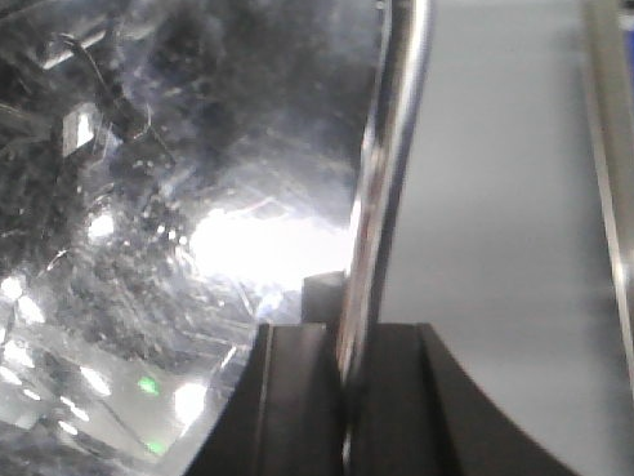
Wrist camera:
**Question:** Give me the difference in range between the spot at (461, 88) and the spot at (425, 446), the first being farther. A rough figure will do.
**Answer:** 0.91 meters

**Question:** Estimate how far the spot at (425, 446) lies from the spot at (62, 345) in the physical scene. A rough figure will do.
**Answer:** 0.14 meters

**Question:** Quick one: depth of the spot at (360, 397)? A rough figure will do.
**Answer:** 0.10 meters

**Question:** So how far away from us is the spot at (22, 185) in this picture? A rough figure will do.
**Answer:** 0.20 meters

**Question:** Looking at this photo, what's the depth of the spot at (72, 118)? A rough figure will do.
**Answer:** 0.20 meters

